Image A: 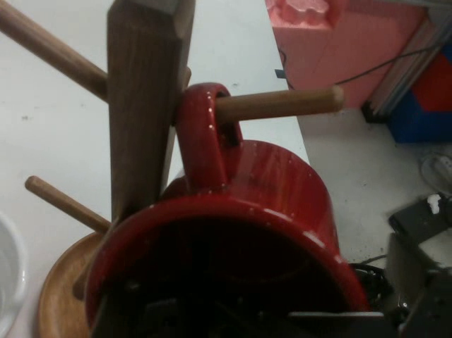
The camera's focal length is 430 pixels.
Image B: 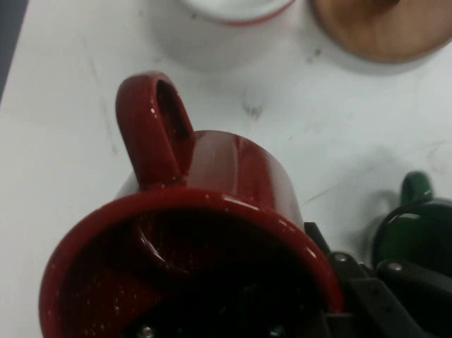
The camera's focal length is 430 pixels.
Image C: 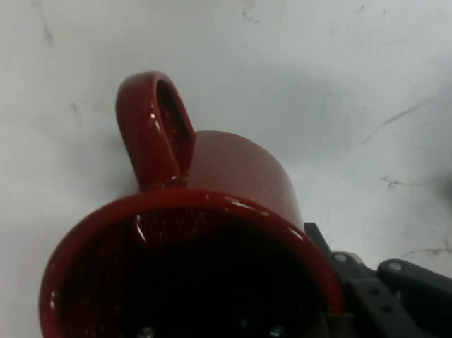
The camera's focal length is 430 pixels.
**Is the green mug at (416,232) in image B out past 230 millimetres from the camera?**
yes

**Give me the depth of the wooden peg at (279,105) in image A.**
roughly 146 millimetres

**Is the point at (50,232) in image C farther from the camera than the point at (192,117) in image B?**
no

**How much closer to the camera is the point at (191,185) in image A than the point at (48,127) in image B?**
302 millimetres

